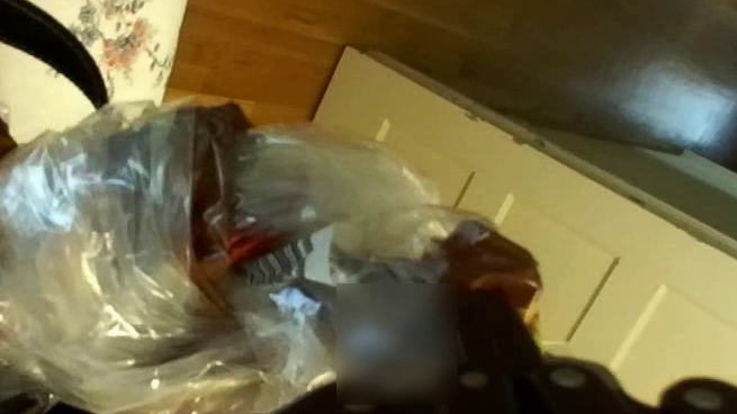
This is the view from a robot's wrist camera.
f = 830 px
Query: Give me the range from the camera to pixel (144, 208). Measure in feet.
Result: Approximately 0.6 ft
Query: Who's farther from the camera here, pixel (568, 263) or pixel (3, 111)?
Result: Pixel (568, 263)
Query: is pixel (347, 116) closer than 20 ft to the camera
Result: Yes
